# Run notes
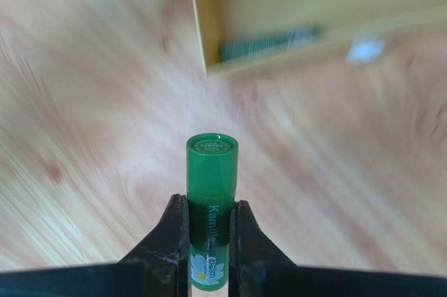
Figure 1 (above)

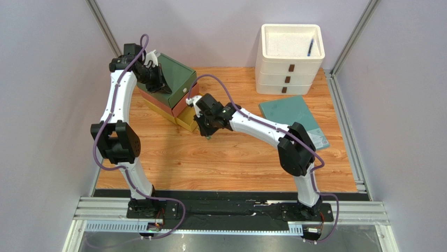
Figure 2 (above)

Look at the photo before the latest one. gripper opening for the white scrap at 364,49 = 2 cm
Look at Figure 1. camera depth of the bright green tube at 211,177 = 12 cm
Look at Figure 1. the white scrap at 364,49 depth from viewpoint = 24 cm
